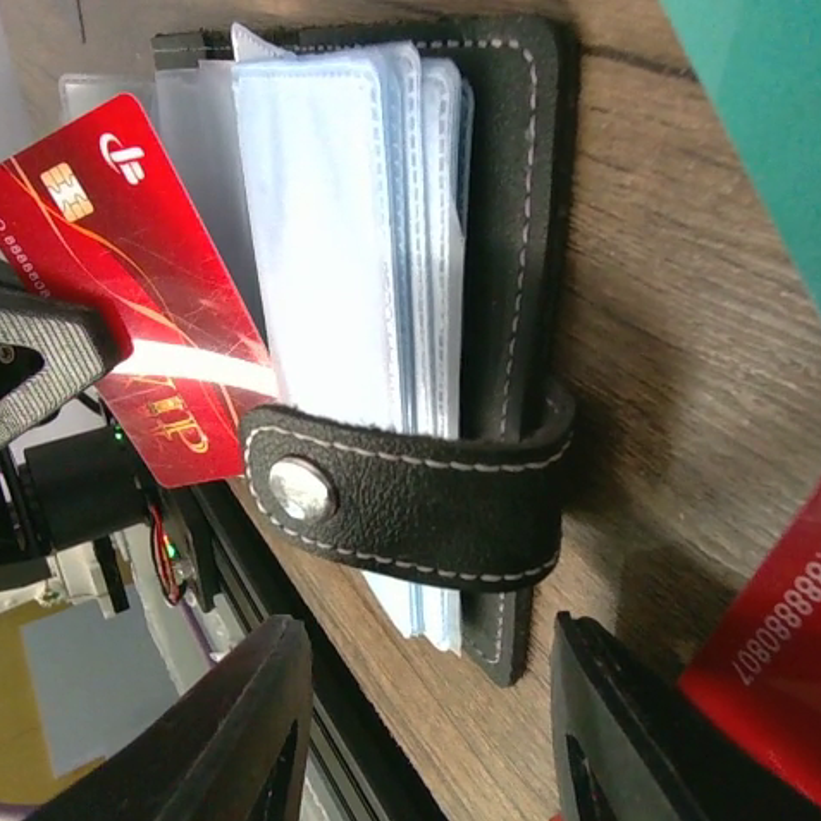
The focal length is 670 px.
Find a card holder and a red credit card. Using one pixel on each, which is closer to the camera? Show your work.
Card holder: pixel (467, 508), depth ≈ 7.4 cm
Red credit card: pixel (88, 210), depth ≈ 14.3 cm
Comparison: 7.4 < 14.3
Closer: card holder
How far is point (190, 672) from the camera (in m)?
0.607
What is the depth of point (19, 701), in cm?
326.3
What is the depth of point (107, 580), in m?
1.294
